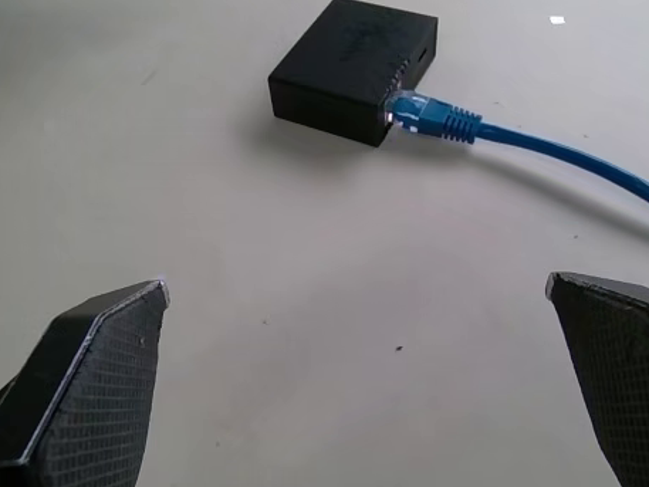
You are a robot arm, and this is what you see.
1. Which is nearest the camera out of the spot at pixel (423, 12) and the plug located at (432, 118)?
Of the spot at pixel (423, 12) and the plug located at (432, 118), the one in front from the camera's view is the plug located at (432, 118).
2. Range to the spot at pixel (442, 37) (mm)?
The depth of the spot at pixel (442, 37) is 249mm.
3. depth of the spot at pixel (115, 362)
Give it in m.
From the lens, the spot at pixel (115, 362) is about 0.075m away.
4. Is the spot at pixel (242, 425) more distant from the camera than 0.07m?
yes
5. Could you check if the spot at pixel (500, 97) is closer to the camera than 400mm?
yes
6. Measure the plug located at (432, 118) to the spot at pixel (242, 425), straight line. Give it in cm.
The direct distance between the plug located at (432, 118) and the spot at pixel (242, 425) works out to 12.5cm.
